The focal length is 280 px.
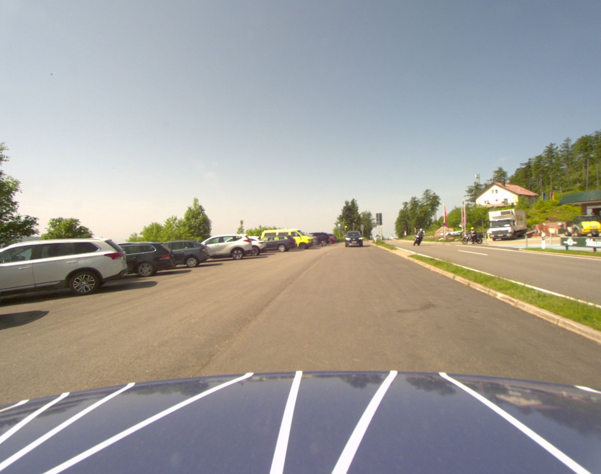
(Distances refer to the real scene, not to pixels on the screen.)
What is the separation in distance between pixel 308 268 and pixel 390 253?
847 cm

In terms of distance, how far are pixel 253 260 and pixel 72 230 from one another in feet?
49.6

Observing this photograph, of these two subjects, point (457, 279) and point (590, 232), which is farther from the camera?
point (590, 232)

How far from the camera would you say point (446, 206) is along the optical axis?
144ft

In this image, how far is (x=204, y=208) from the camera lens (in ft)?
83.6

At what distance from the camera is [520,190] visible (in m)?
72.5

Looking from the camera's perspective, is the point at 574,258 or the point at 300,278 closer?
the point at 300,278

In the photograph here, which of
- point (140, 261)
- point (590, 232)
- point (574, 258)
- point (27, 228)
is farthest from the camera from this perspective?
point (590, 232)

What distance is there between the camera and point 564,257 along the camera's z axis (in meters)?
14.5

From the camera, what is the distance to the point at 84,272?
26.4ft

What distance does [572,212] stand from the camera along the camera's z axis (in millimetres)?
63476

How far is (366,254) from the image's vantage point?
18.5 m

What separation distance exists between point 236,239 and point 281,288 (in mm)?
10407

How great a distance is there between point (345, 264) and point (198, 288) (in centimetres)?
714

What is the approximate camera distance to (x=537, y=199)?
76.9 meters

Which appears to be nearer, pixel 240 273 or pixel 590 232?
pixel 240 273

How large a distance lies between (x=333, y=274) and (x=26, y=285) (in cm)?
913

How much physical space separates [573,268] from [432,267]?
5157 mm

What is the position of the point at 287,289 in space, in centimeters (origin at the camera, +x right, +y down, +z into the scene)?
(-38, 152, 815)

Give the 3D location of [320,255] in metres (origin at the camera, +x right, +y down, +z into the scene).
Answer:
(1.38, 1.25, 19.52)

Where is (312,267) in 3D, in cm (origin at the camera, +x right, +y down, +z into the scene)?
(56, 139, 1290)

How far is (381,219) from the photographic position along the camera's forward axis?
96.0 feet

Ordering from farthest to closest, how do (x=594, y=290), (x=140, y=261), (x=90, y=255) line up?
(x=140, y=261)
(x=90, y=255)
(x=594, y=290)
